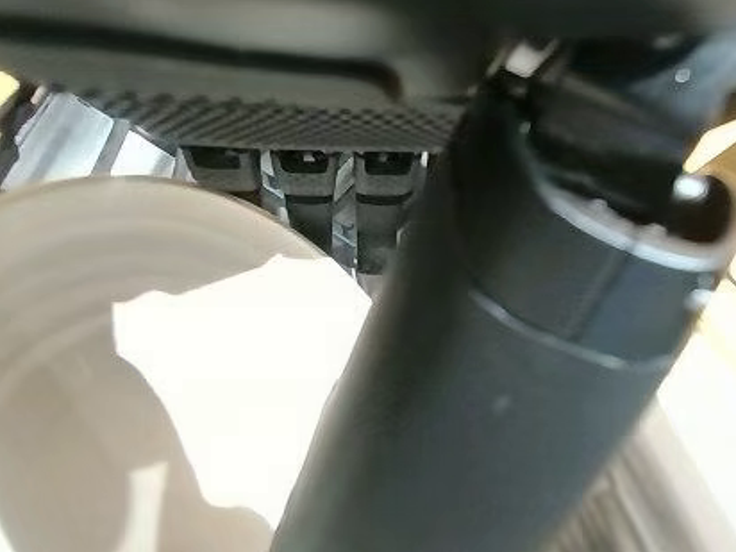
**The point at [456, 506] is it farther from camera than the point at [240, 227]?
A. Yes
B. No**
B

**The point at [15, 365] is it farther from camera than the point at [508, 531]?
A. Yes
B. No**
A

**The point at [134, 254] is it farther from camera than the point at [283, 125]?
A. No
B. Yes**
B

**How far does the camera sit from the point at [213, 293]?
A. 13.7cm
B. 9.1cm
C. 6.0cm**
A

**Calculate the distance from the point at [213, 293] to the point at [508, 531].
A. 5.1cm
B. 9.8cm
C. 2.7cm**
B

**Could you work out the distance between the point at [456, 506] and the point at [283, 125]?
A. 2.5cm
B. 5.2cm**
B

